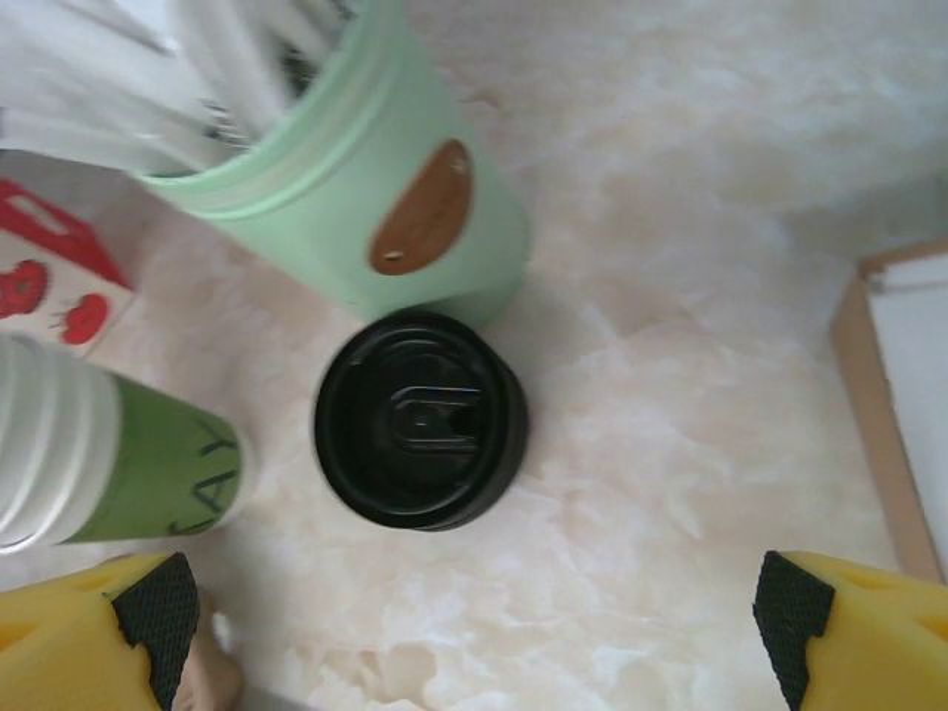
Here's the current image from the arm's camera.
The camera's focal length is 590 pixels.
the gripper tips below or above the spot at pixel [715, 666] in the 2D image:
above
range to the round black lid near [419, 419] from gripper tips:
17 centimetres
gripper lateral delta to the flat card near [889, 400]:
13 centimetres right
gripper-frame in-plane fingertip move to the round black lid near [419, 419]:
2 centimetres left and 6 centimetres down
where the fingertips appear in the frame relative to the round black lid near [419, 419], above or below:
below
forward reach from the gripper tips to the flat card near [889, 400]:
9 centimetres
